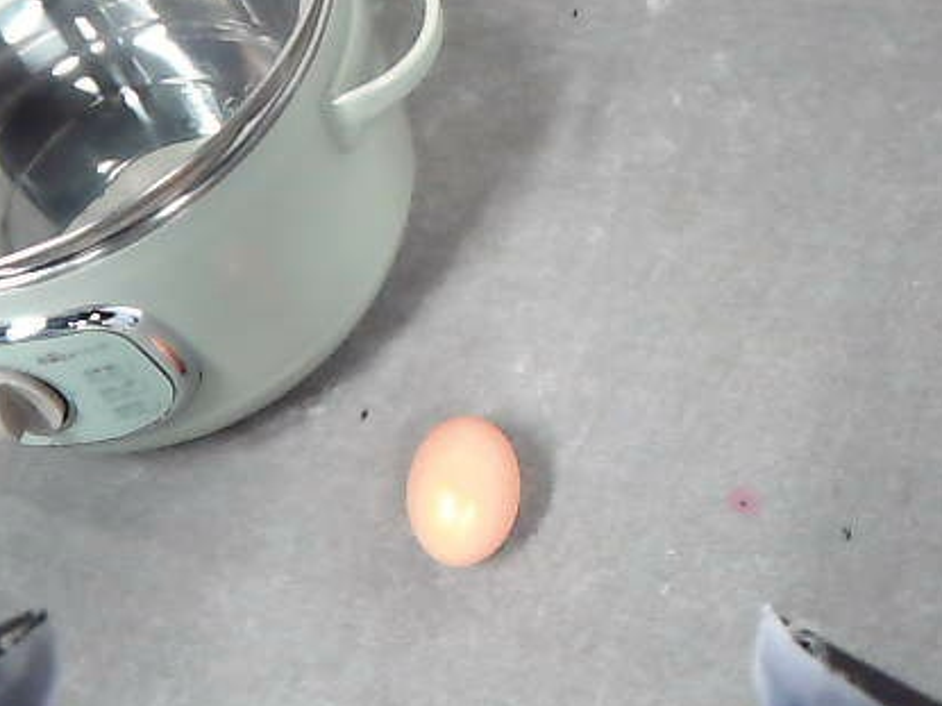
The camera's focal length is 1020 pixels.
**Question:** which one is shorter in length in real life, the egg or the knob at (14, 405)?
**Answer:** The knob.

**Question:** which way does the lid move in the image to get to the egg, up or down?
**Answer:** Down.

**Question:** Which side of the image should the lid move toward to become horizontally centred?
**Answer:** Right.

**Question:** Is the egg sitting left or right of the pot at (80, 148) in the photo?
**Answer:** Right.

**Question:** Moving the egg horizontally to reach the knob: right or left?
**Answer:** Left.

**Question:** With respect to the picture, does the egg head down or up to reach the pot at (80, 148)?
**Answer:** Up.

